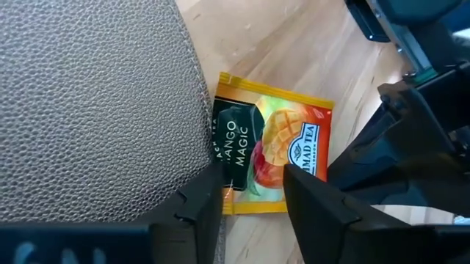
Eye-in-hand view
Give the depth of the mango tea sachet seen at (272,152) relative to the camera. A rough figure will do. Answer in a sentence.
Relative to the camera, the mango tea sachet seen at (272,152) sits at a depth of 5 inches.
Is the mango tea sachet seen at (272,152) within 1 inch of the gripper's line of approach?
Yes
